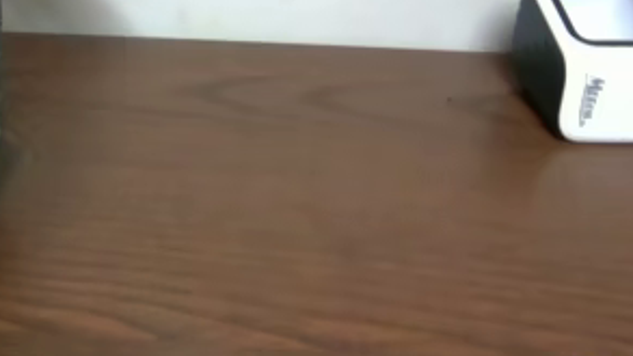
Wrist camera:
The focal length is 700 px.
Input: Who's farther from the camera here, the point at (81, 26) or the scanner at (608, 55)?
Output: The point at (81, 26).
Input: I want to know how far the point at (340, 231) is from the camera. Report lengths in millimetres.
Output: 404 millimetres.
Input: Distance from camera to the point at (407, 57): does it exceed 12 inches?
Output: Yes.
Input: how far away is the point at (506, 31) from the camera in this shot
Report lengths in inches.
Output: 24.7 inches.
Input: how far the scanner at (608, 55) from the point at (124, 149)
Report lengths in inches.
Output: 12.6 inches.
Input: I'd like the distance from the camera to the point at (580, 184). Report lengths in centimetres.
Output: 47.3 centimetres.
